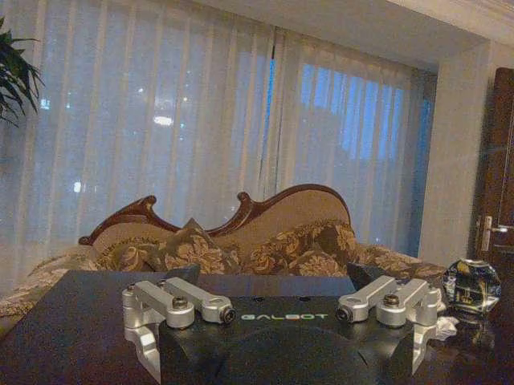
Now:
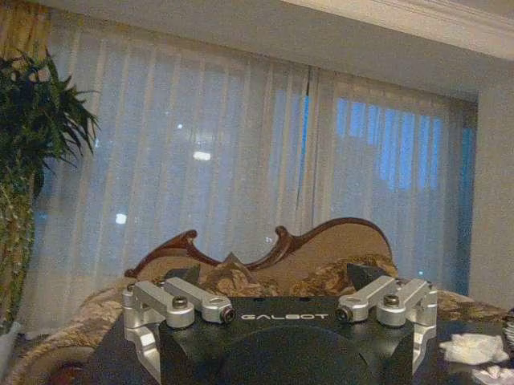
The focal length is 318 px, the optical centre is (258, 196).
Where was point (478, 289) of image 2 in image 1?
[427, 250]
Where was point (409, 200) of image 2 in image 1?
[369, 169]
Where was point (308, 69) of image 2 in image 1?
[275, 30]
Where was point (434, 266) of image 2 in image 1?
[388, 232]
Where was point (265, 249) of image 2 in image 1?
[227, 214]
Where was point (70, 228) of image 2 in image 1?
[16, 195]
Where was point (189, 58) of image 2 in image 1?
[145, 10]
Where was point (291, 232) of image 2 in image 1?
[253, 198]
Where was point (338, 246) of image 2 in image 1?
[299, 212]
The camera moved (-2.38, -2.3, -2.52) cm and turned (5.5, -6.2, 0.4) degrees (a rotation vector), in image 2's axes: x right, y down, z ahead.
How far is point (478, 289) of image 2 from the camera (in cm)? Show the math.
Same point in image 1: (427, 250)
Lens distortion: small
Corrected for the turn = (427, 250) rotated by (-5.5, 6.2, -0.4) degrees = (479, 286)
Shift in y = 286 − 289 = -3 px, too small to triangulate
Estimated depth ≈ 241.9 cm
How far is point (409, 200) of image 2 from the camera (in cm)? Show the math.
Same point in image 1: (369, 169)
Lens distortion: small
Corrected for the turn = (369, 169) rotated by (-5.5, 6.2, -0.4) degrees = (409, 198)
Shift in y = 198 − 200 = -2 px, too small to triangulate
Estimated depth ≈ 298.6 cm
